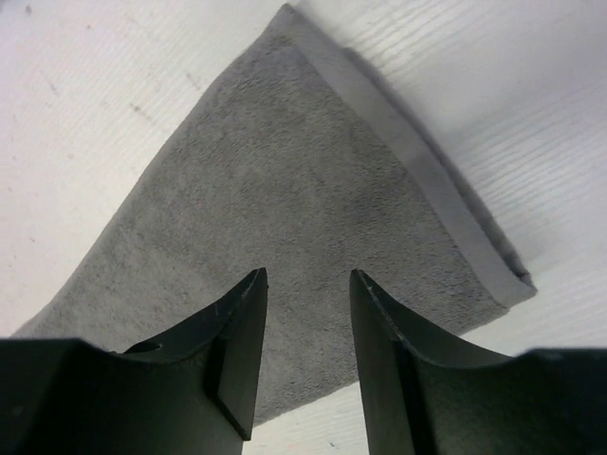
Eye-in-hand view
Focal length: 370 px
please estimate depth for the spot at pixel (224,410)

Approx. 76 mm.

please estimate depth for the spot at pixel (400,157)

Approx. 188 mm.

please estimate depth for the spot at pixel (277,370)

Approx. 271 mm.

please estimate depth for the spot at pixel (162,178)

Approx. 233 mm.

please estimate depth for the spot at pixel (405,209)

Approx. 199 mm.

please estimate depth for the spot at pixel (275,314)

Approx. 251 mm.

